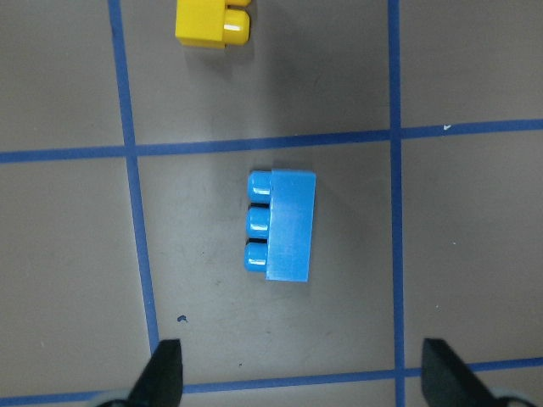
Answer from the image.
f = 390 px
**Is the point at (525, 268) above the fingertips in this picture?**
Yes.

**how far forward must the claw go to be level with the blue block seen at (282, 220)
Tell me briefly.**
Close to 179 millimetres.

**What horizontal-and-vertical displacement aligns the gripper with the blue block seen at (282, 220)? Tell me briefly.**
Needs 7 millimetres left and 24 millimetres up to point at the blue block seen at (282, 220).

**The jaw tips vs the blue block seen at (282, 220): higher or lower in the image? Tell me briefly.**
The jaw tips are lower in the image.

